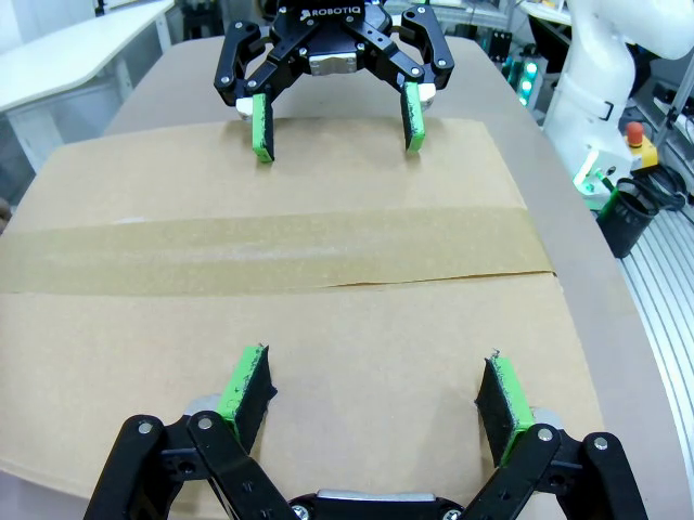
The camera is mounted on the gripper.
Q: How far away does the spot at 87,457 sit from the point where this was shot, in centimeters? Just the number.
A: 11.9
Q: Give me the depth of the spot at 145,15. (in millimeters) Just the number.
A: 737
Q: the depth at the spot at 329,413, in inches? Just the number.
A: 5.4
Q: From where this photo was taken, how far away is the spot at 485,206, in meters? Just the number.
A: 0.196
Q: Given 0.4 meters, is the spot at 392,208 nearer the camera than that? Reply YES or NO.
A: YES.
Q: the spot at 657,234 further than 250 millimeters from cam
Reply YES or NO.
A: YES.
